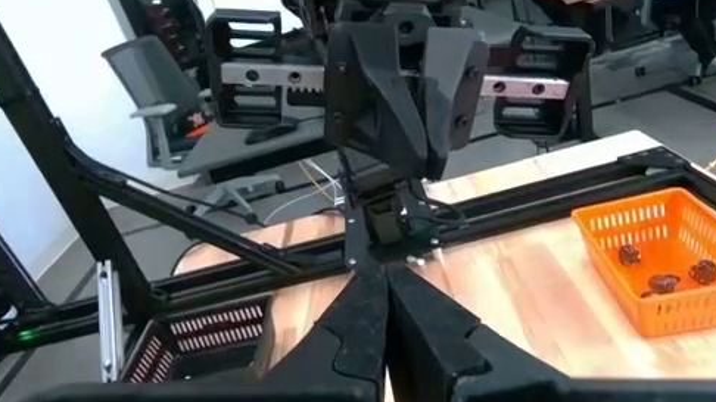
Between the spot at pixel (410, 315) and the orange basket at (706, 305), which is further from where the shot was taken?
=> the orange basket at (706, 305)
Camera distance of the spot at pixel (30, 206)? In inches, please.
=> 104.0 in
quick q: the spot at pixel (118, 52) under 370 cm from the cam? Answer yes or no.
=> yes
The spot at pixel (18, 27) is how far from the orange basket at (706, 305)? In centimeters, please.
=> 325.2 cm
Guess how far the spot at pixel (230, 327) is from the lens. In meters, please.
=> 0.560 m
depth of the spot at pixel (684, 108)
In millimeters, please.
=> 2581 mm
